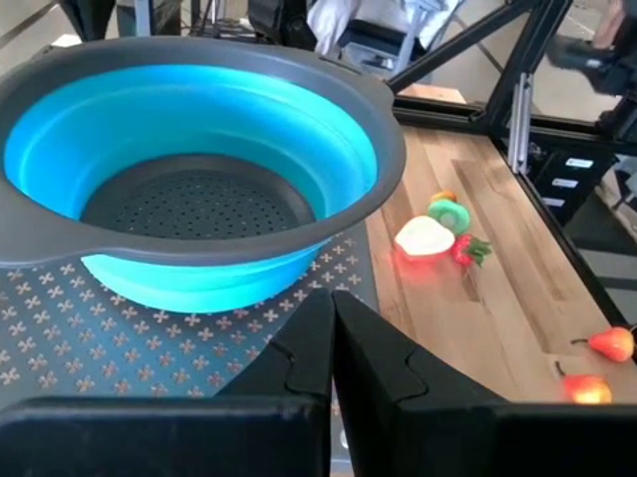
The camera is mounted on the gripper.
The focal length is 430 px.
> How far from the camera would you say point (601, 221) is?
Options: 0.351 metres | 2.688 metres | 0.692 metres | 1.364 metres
2.688 metres
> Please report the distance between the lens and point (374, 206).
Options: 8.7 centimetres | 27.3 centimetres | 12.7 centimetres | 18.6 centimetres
18.6 centimetres
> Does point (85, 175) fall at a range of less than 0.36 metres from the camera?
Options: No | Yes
Yes
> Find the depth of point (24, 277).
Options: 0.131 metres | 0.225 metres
0.225 metres
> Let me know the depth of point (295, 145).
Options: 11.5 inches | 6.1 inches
11.5 inches
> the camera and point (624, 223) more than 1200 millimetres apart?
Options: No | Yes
Yes
